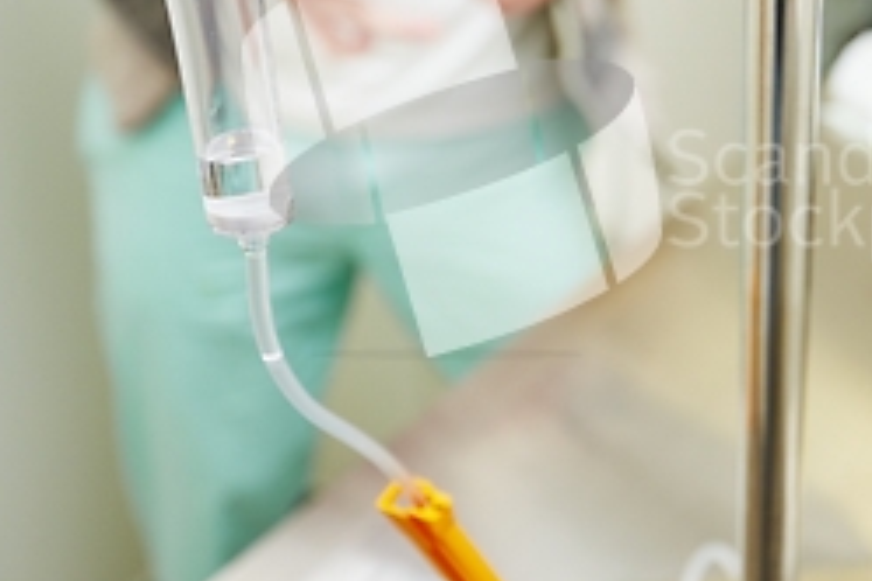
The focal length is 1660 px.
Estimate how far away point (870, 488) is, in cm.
115.2
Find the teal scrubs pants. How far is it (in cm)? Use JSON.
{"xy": [208, 344], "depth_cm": 111.4}
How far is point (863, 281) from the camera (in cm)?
139.0
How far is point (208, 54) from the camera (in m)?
0.63
